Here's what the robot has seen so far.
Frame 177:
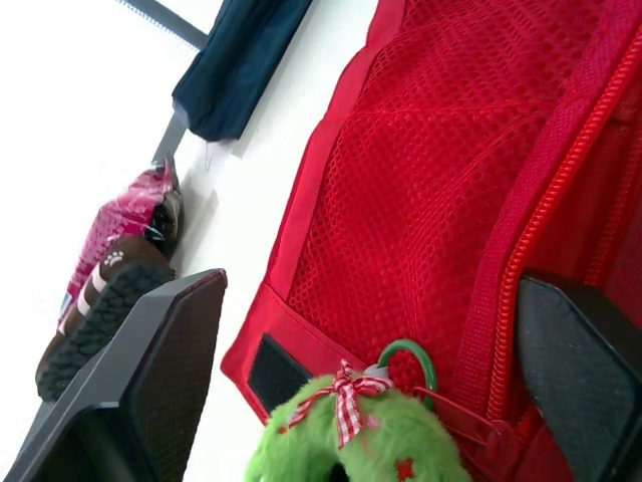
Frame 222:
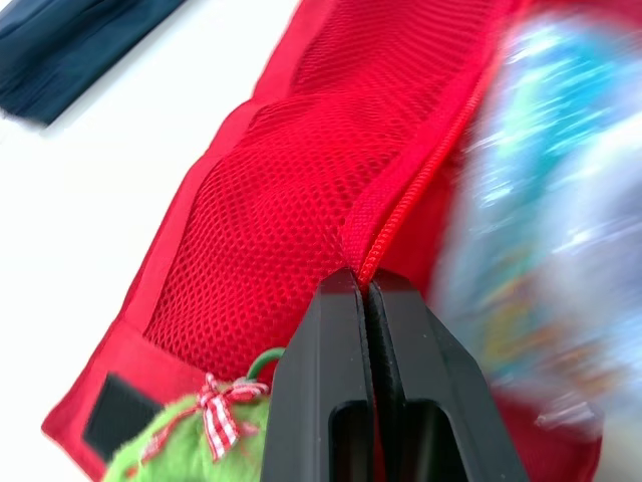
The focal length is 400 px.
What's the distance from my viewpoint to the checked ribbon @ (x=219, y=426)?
90 millimeters
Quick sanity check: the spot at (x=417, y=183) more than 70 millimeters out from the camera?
yes
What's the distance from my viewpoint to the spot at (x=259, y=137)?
172 millimeters
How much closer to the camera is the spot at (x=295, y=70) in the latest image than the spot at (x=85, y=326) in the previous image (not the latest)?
125 millimeters
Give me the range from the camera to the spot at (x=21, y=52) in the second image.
292 millimeters
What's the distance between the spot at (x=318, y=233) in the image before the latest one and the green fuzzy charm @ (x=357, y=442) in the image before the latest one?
101 millimeters
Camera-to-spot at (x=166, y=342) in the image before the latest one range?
67 millimeters
